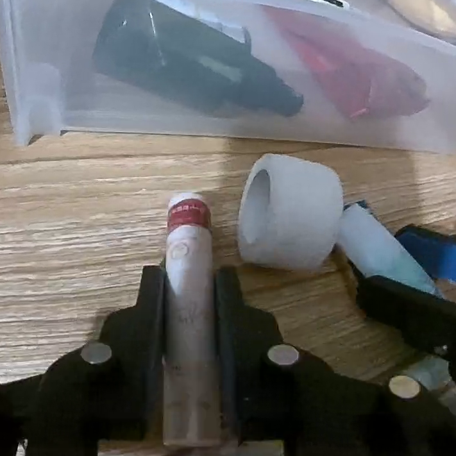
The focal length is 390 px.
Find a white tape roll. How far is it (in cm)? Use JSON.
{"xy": [289, 215], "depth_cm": 11.6}
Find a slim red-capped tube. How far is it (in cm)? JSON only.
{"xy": [190, 360], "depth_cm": 9.5}
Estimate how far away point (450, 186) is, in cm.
19.7
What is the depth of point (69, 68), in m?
0.124
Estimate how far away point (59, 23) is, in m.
0.106
